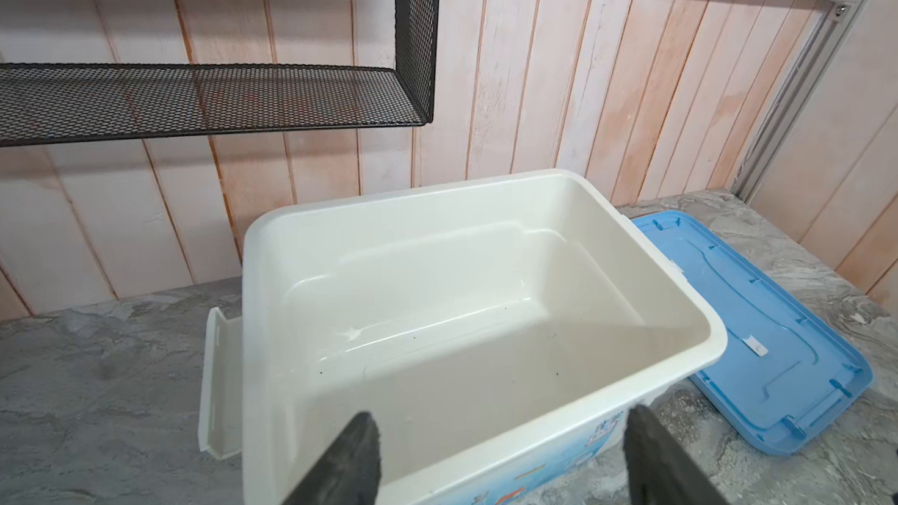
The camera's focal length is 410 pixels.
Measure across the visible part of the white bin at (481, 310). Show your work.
Physical size ≈ 34.7 cm
Edge pixels: (212, 451), (633, 226)
Apparent size = √((633 − 212)² + (451 − 226)²) = 477 px
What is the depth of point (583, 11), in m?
0.514
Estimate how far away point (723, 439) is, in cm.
43.1
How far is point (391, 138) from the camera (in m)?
0.491
